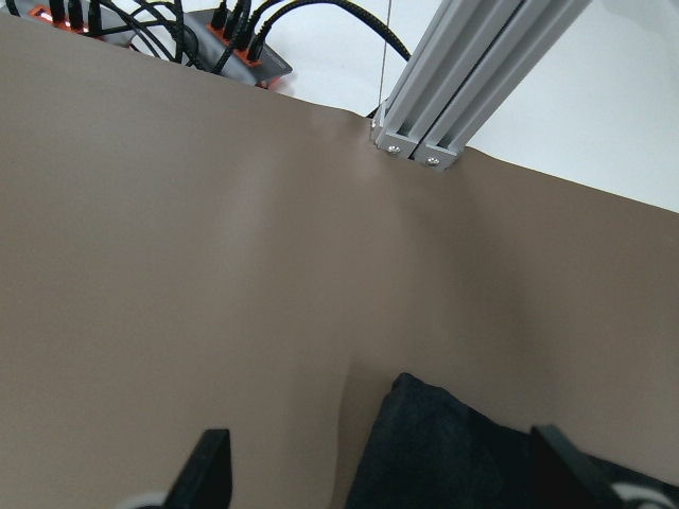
Estimate depth: pixel x=371, y=265. -> ~34.8 cm
How far off is pixel x=172, y=326 from pixel x=128, y=343? -> ~2.5 cm
Do you think pixel x=172, y=326 or pixel x=534, y=297 is closer to the camera? -> pixel x=172, y=326
Is pixel x=360, y=392 more remote from the camera than pixel x=453, y=198? -> no
